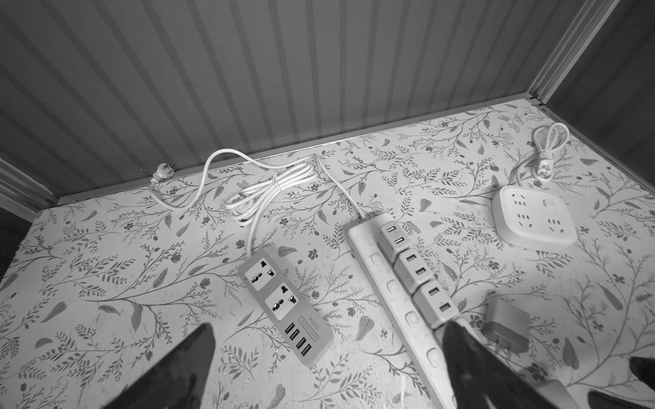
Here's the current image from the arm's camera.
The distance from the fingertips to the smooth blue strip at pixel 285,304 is 9 inches.
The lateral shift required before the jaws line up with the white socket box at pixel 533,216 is 13 inches right.
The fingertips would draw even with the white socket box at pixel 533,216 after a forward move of 10 inches.
